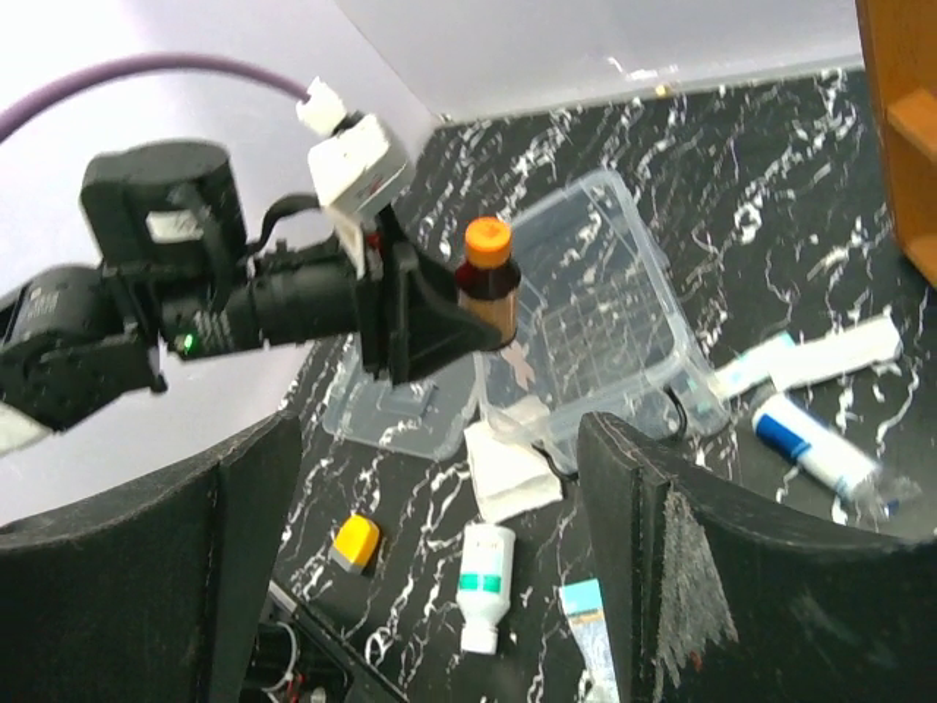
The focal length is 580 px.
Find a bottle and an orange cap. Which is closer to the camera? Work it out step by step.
Bottle: pixel (483, 596), depth ≈ 46.9 cm
Orange cap: pixel (486, 235), depth ≈ 36.2 cm
Depths: 36.2 < 46.9
Closer to the camera: orange cap
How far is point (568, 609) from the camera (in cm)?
45.0
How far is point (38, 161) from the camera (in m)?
0.63
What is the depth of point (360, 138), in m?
0.28
